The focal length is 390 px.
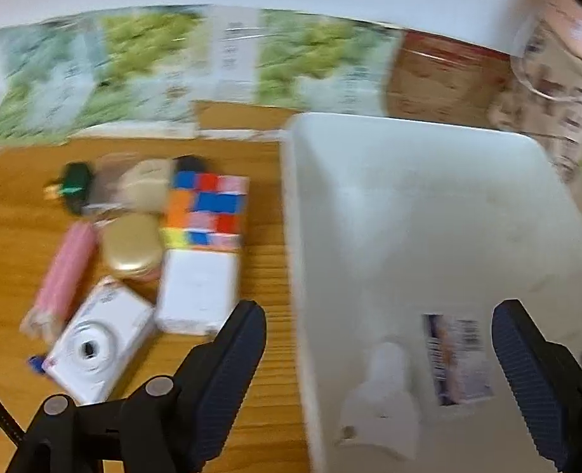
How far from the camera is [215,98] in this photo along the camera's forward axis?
434mm

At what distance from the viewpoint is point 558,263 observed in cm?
29.0

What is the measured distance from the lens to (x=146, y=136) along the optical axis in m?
0.39

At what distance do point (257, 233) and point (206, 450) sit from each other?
0.27 metres

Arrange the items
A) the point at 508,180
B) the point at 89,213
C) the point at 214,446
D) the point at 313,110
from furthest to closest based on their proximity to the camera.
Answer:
the point at 313,110 → the point at 508,180 → the point at 89,213 → the point at 214,446

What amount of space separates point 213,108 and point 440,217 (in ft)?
0.91

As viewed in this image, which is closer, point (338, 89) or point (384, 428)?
point (384, 428)

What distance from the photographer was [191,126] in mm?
404

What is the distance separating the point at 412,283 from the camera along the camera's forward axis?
1.054ft

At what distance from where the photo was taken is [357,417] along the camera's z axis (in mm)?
238

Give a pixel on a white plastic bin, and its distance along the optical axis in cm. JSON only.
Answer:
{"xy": [508, 187], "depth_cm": 35.8}

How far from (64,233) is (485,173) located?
415 millimetres

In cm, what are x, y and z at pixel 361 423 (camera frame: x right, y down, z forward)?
(4.1, 12.5, 23.6)

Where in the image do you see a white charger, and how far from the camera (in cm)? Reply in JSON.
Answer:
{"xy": [200, 292], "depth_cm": 27.1}

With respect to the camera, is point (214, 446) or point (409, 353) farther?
point (409, 353)

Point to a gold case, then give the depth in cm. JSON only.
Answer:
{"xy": [129, 246], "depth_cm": 28.1}

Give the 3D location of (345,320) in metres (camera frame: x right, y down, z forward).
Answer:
(0.041, 0.066, 0.298)

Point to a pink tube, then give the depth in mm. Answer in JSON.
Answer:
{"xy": [60, 279], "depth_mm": 271}

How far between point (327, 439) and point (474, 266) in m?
0.21

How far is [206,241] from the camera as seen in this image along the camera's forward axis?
27.8cm

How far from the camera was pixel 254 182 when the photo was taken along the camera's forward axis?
14.61 inches
